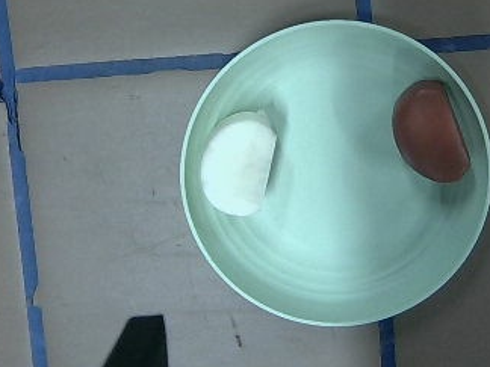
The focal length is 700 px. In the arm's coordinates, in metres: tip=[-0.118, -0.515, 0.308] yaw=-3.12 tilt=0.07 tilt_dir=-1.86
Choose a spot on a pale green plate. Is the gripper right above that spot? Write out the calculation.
Pale green plate: at (356, 237)
Spot straight below the gripper: (335, 144)
Offset right in the image ≈ 0.013 m
Offset up in the image ≈ -0.064 m
Image right, in the arm's axes = (cos(yaw), sin(yaw)) = (cos(-3.12), sin(-3.12)) = (-1.000, -0.022)
Image up, in the arm's axes = (-sin(yaw), cos(yaw)) = (0.022, -1.000)
Move = offset right × image right + offset up × image up = 0.013 × (-1.000, -0.022) + (-0.064) × (0.022, -1.000) = (-0.014, 0.064) m
Target = tip + move = (-0.118, -0.515) + (-0.014, 0.064) = (-0.132, -0.451) m
Distance to move = √((-0.014)² + 0.064²) = 0.066 m
Lined up (within 0.02 m)? 0.066 ≥ 0.02, so no
